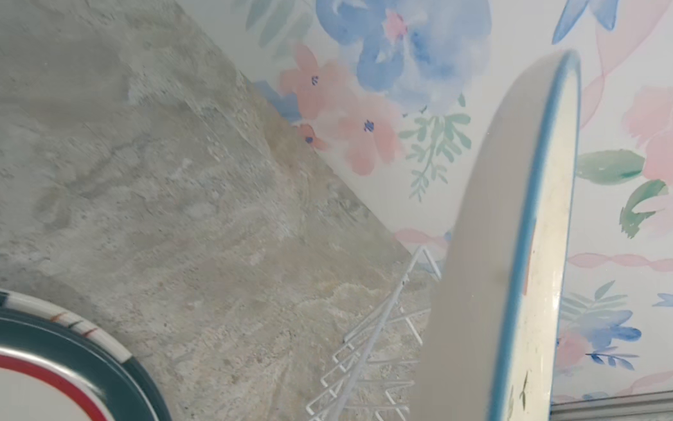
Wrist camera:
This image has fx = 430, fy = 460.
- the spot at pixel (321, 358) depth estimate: 39.5 centimetres
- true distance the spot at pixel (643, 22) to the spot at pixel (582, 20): 5.0 centimetres
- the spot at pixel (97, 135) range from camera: 32.5 centimetres
